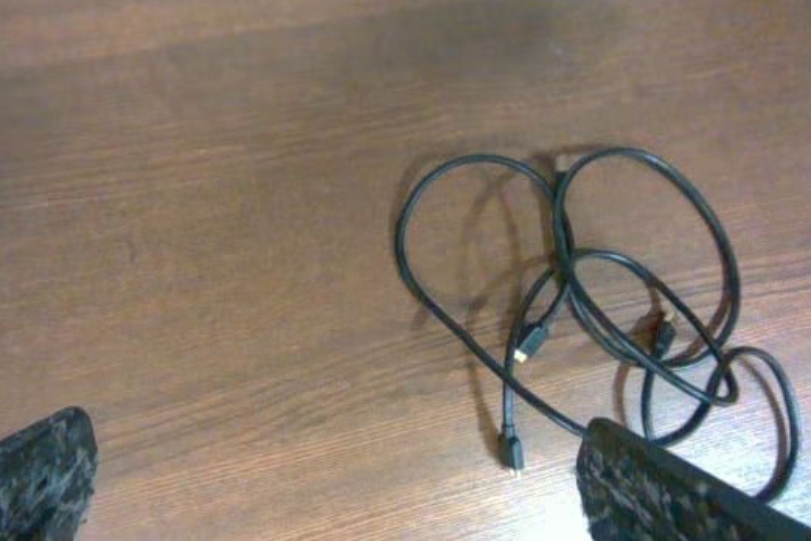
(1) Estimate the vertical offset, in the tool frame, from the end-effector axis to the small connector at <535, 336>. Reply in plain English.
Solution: Move the gripper 11.8 cm down.
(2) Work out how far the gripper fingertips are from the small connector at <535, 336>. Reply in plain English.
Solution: 26.7 cm.
